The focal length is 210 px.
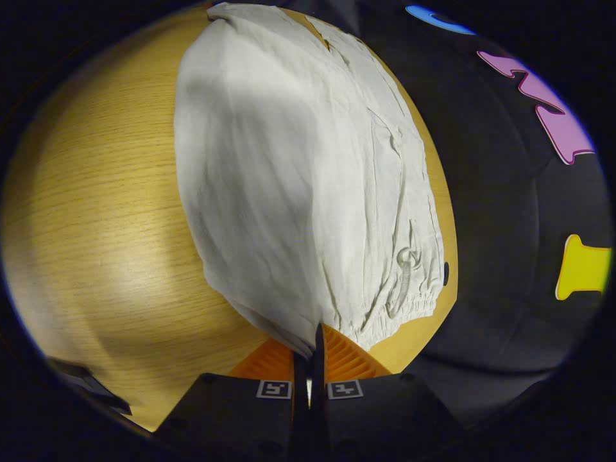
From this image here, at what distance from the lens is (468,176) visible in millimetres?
361

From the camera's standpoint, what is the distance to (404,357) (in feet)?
0.765

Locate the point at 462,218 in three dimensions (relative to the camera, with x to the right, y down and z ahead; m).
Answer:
(0.388, -0.039, 0.409)

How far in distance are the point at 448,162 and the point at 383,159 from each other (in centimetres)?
35.0

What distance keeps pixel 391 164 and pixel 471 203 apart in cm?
33.0

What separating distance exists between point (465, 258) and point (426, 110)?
1.517ft

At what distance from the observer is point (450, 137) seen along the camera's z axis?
36.9 cm

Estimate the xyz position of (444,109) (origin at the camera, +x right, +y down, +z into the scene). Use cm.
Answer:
(34.5, -35.1, 34.2)

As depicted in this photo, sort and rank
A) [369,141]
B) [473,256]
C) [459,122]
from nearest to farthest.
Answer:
[369,141] → [459,122] → [473,256]

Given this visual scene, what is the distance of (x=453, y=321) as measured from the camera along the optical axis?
42.1cm

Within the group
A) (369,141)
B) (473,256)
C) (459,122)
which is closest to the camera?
(369,141)

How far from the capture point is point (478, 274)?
0.380 metres

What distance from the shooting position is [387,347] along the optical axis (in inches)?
8.07

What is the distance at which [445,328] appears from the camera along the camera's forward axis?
1.411 ft

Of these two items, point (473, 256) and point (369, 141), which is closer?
point (369, 141)

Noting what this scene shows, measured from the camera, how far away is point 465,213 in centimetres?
39.9

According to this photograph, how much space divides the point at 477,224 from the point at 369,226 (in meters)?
0.395

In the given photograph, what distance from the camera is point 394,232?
211 mm

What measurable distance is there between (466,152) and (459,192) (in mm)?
117

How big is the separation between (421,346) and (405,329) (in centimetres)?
10.9

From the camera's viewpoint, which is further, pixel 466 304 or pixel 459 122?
pixel 466 304

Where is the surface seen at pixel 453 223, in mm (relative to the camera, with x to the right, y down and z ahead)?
(361, -23, 416)

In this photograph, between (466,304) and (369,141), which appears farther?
(466,304)
